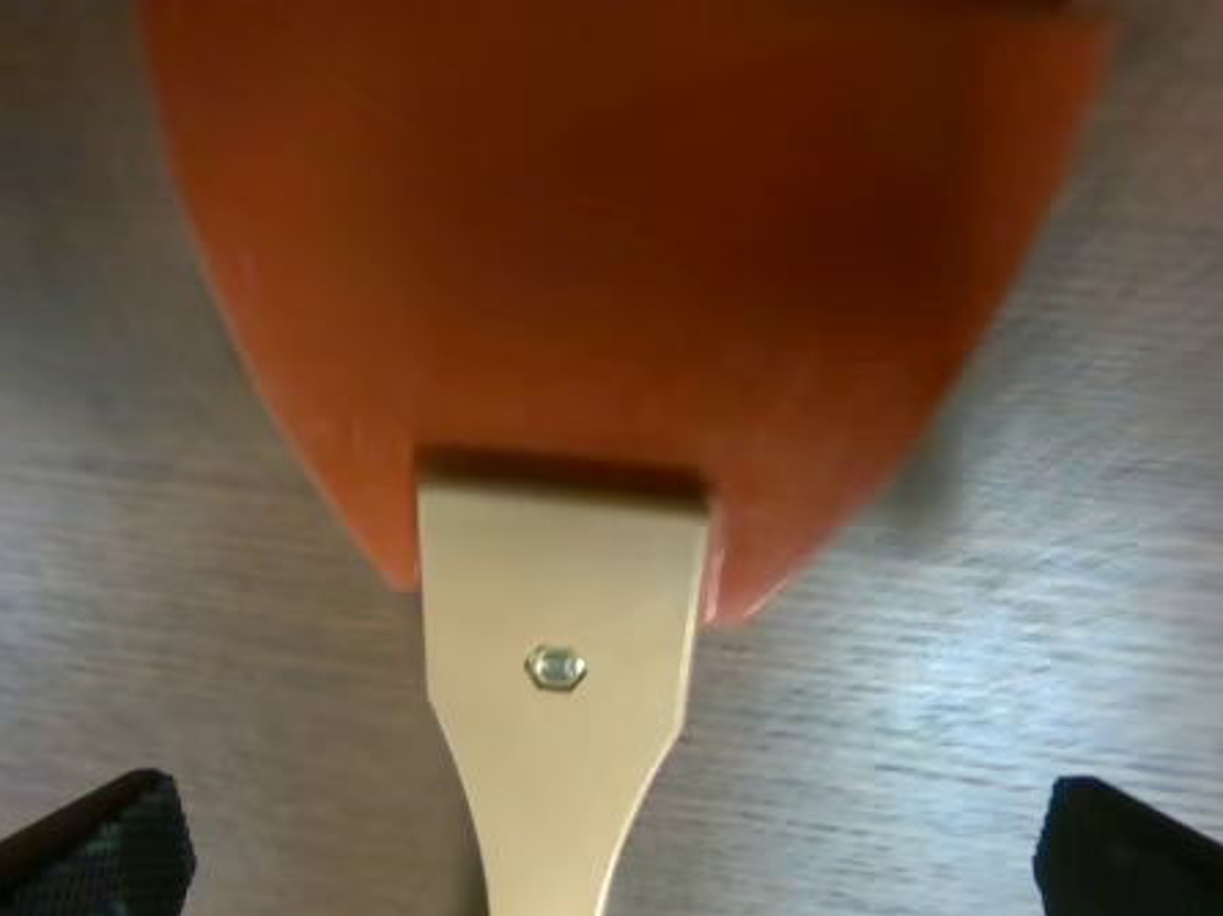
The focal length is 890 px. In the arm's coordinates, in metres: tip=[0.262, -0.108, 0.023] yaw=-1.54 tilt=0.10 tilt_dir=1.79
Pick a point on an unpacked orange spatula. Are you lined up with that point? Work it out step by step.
Unpacked orange spatula: pixel (615, 234)
Going straight down, the gripper lands at: (617, 702)
Error right in the picture ~ -0.001 m
Error up in the picture ~ 0.056 m
Picture right, in the arm's axes = (cos(yaw), sin(yaw)) = (cos(-1.54), sin(-1.54)) = (0.031, -1.000)
Picture up, in the arm's axes = (-sin(yaw), cos(yaw)) = (1.000, 0.031)
Move = error right * picture right + error up * picture up = -0.001 * (0.031, -1.000) + 0.056 * (1.000, 0.031) = (0.056, 0.003) m
Goal = tip + move = (0.262, -0.108) + (0.056, 0.003) = (0.318, -0.105) m
Distance to move = sqrt(0.056**2 + 0.003**2) = 0.056 m
Lined up (within 0.02 m)? 0.056 >= 0.02, so no
